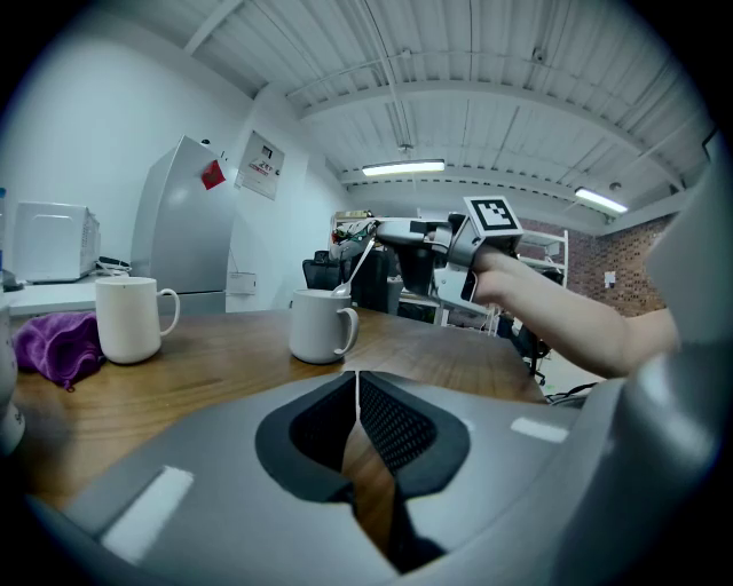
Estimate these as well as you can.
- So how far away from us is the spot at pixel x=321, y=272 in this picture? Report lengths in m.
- About 1.81 metres
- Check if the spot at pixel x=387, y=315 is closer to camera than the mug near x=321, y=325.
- No
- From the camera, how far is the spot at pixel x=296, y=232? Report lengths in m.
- About 2.15 metres
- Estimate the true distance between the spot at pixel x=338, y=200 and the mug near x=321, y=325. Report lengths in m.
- About 3.45 metres
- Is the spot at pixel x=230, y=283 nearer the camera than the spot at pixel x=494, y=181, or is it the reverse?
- The spot at pixel x=230, y=283
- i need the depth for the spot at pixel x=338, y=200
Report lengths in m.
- About 3.12 metres
